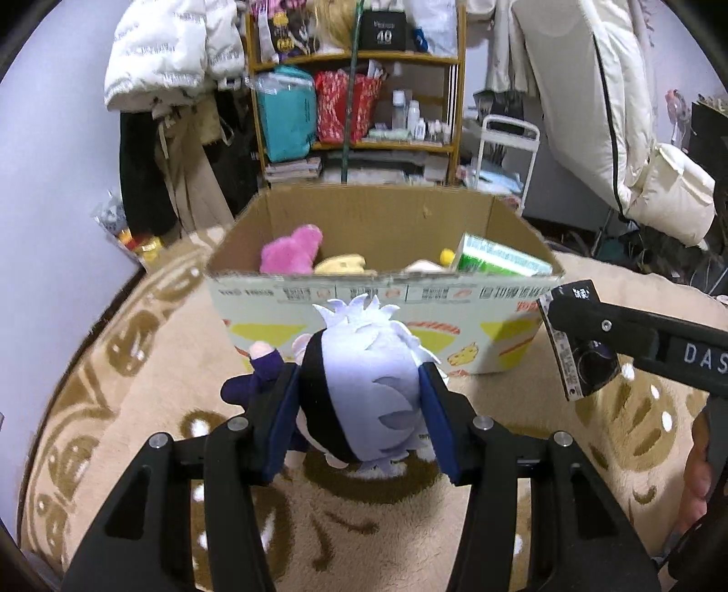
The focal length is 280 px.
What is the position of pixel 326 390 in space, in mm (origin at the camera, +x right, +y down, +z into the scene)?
(-13, 37, 106)

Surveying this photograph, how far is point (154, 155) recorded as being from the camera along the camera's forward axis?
645mm

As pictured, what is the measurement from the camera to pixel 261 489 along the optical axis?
16.1 cm

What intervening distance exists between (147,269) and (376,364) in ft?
3.809

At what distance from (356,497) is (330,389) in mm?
120

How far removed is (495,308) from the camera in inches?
6.67

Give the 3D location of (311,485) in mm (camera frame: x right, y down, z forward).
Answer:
(-35, 135, 167)

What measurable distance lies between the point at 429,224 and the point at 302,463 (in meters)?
0.253

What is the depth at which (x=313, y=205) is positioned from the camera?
268 mm

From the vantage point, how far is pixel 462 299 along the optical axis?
164 millimetres

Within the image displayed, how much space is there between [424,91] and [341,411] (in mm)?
1206

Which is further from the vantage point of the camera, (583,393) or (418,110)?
(418,110)

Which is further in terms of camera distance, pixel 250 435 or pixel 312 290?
pixel 312 290

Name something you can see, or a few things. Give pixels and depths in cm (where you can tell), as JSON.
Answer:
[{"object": "rug", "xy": [136, 410], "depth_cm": 19.4}, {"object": "plush doll", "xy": [364, 387], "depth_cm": 10.3}, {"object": "cardboard box", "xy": [385, 297]}]

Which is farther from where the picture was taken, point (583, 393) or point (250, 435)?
point (583, 393)

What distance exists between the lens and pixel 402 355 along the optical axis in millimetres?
113

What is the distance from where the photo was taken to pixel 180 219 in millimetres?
862

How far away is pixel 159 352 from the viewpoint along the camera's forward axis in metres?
0.247
